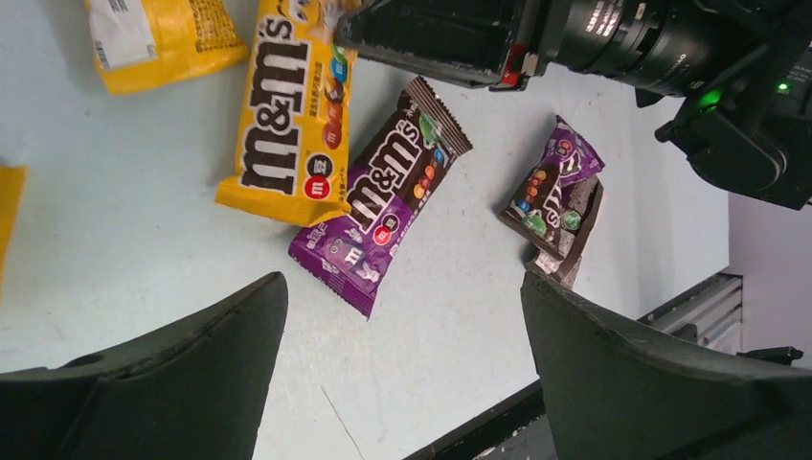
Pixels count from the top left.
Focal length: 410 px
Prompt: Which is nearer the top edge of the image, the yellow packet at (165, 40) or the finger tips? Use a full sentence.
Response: The yellow packet at (165, 40) is closer to the top edge than the finger tips.

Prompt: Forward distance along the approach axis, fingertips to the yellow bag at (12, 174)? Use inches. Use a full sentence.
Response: For the fingertips to be even with the yellow bag at (12, 174), the arm must advance 1.4 inches.

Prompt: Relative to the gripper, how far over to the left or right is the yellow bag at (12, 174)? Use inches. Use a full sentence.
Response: The side-to-side move that centers the gripper on the yellow bag at (12, 174) is 5.9 inches to the left.

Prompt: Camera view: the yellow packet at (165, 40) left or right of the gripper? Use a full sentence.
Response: To bring the tool in line with the yellow packet at (165, 40), nudge it left.

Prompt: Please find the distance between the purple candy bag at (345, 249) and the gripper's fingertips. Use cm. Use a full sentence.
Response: Distance from the claw tips to the purple candy bag at (345, 249) is estimated at 8.9 centimetres.

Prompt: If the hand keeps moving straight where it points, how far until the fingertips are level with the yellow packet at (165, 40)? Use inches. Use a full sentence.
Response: The approach depth from the fingertips to the yellow packet at (165, 40) is about 3.6 inches.

